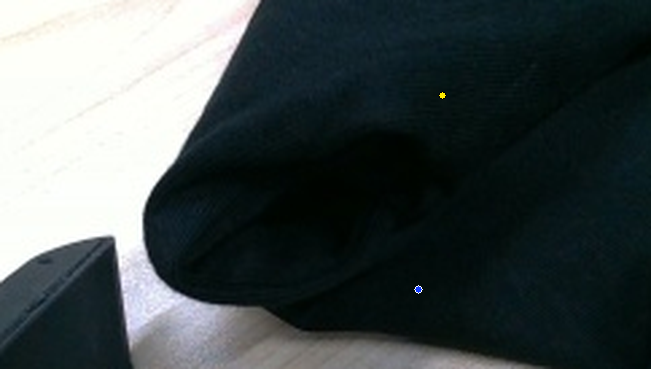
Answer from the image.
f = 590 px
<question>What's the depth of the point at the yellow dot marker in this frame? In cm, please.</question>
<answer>9.5</answer>
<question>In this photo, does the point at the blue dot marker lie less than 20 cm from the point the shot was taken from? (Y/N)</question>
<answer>Y</answer>
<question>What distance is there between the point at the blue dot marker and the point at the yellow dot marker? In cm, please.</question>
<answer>3.1</answer>
